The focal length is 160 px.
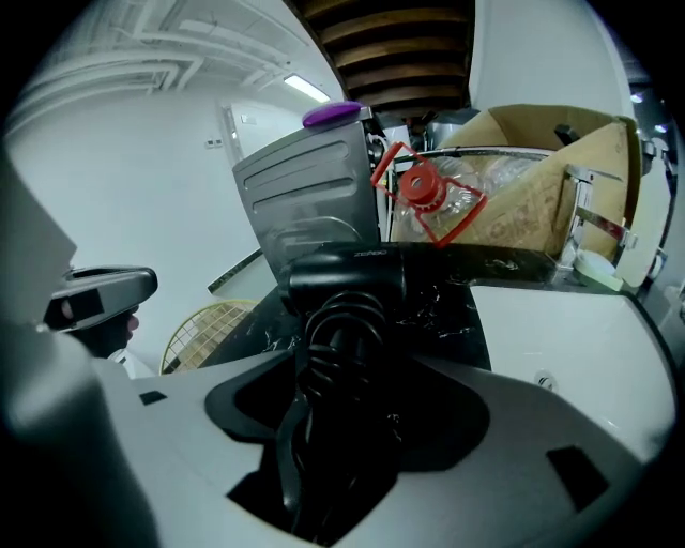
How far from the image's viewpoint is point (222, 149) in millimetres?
1342

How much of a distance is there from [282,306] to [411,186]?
280 mm

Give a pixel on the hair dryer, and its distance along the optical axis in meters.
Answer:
(348, 280), 0.131 meters

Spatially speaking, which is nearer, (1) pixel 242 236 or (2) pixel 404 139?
(2) pixel 404 139

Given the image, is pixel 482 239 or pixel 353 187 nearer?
pixel 482 239

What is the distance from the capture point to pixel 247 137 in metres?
1.57

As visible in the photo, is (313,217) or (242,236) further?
(242,236)

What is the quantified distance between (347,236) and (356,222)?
5.6cm

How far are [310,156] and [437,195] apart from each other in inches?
13.29

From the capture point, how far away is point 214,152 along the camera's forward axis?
127.7cm

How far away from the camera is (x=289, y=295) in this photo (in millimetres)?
140

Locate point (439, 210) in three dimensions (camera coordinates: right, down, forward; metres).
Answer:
(0.175, -0.111, 0.254)

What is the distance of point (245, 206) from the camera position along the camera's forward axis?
555 mm

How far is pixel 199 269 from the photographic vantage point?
1348 millimetres

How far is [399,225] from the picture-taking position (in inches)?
14.91

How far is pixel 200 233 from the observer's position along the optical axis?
1.34 metres

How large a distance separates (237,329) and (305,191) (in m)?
0.41

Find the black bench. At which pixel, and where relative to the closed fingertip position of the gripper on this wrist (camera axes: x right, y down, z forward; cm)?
[462,307], offset (14.6, -1.2, 5.1)

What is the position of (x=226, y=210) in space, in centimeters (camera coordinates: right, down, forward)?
(-134.9, -72.6, 158.5)
